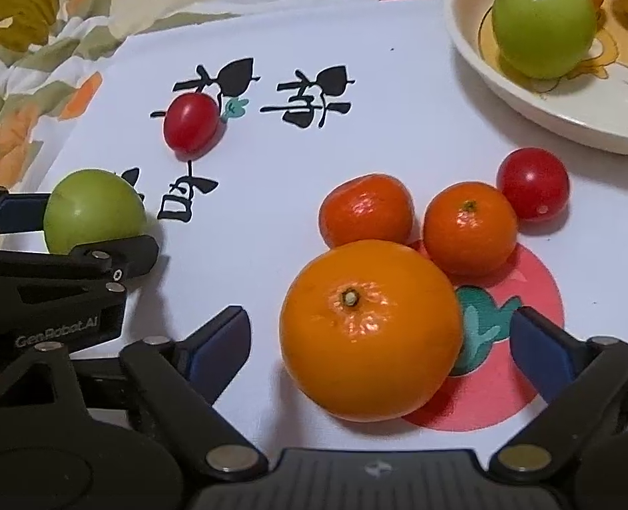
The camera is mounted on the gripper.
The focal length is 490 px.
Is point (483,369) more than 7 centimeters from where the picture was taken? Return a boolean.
True
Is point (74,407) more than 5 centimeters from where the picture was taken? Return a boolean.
True
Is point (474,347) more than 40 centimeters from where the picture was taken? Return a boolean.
False
